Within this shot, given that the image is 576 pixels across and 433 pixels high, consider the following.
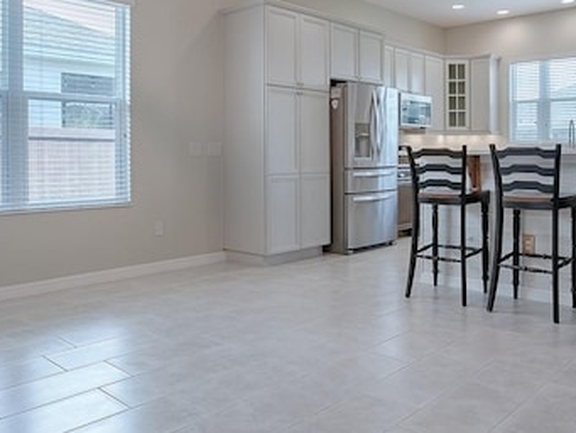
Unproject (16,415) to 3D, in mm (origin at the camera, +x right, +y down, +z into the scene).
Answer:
(-1069, 774, 2390)

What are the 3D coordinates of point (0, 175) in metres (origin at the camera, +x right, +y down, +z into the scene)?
(-2.08, -0.31, 4.25)

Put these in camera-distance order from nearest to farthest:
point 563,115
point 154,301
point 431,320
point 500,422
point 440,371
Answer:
point 500,422, point 440,371, point 431,320, point 154,301, point 563,115

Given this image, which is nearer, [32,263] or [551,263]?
[551,263]

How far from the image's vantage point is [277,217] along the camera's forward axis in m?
5.36

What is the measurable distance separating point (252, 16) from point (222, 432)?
4006 millimetres

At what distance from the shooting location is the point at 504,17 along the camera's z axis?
7753mm

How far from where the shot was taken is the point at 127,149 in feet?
16.0

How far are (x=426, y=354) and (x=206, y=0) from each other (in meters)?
3.92

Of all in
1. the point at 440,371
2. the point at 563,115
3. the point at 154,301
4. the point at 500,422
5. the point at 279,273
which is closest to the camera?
the point at 500,422

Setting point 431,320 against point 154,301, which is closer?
point 431,320

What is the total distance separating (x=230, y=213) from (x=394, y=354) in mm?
2934

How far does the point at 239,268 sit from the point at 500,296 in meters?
2.34

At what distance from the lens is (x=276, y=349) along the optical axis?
3.06 metres

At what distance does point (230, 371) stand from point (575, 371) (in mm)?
1606

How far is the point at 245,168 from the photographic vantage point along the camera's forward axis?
5.39m

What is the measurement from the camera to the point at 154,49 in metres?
4.96

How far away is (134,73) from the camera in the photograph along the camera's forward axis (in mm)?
4845

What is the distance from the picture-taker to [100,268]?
480 centimetres

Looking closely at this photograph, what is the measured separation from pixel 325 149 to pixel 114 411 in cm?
388

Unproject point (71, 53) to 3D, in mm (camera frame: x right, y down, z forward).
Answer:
(-1709, -1303, 4526)

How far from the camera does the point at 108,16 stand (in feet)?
15.4

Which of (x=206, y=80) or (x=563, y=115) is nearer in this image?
(x=206, y=80)
